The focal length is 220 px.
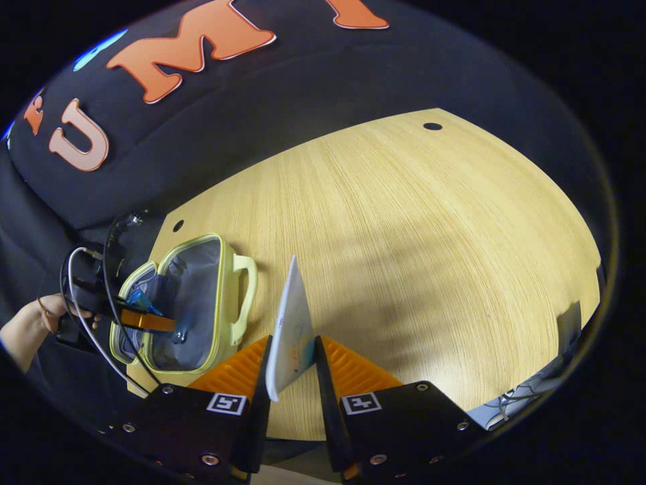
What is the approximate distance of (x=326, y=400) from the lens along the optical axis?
0.068 meters

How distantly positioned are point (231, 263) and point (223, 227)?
0.692 feet

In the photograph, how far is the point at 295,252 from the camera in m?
0.387

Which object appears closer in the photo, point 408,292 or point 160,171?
point 408,292

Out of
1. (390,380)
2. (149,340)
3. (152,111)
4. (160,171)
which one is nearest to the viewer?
(390,380)

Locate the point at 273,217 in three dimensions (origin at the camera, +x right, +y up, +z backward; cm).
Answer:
(-10.7, 6.2, -46.1)

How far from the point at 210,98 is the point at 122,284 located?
94.4cm

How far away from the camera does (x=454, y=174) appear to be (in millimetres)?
372

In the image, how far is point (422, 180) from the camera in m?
0.389

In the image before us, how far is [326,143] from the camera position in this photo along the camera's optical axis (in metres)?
0.570

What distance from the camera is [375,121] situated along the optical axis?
56.3cm

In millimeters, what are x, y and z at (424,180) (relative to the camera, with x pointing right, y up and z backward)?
(209, 139, -386)

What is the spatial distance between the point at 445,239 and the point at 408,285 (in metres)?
0.107

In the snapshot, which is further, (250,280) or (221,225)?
(221,225)

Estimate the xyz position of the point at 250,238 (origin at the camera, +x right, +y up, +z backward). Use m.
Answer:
(-0.156, 0.010, -0.447)

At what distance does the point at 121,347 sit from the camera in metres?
0.295

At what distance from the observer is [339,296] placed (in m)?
0.310

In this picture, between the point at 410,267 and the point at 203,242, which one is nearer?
the point at 410,267

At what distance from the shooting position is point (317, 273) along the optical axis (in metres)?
0.347

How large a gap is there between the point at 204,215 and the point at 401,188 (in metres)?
0.537

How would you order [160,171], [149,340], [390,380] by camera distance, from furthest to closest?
[160,171] > [149,340] > [390,380]

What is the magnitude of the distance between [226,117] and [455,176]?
57.5cm

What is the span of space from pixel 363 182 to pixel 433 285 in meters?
0.275
